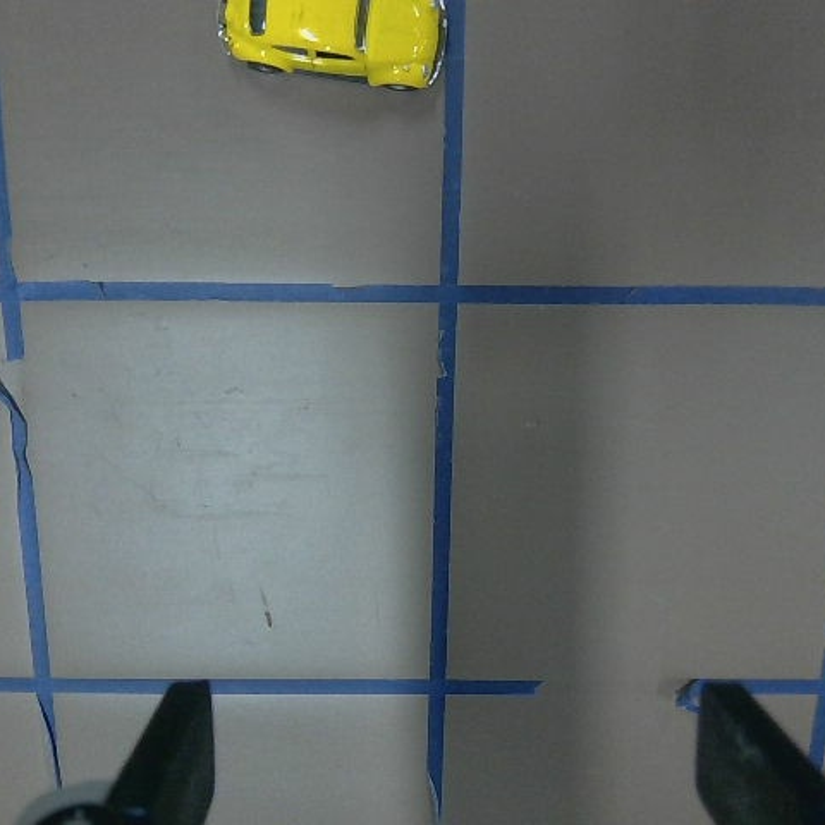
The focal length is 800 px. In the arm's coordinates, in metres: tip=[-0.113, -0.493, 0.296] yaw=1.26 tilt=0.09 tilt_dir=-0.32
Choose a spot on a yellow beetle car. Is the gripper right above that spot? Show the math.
Yellow beetle car: pixel (377, 42)
Going straight down, the gripper lands at: (410, 411)
Gap right in the image ≈ -0.017 m
Gap up in the image ≈ 0.192 m
Image right, in the arm's axes = (cos(yaw), sin(yaw)) = (cos(1.26), sin(1.26)) = (0.306, 0.952)
Image up, in the arm's axes = (-sin(yaw), cos(yaw)) = (-0.952, 0.306)
Move = gap right × image right + gap up × image up = -0.017 × (0.306, 0.952) + 0.192 × (-0.952, 0.306) = (-0.188, 0.043) m
Goal = tip + move = (-0.113, -0.493) + (-0.188, 0.043) = (-0.301, -0.450) m
Length of the move = √((-0.188)² + 0.043²) = 0.193 m
Lined up (within 0.02 m)? 0.193 ≥ 0.02, so no
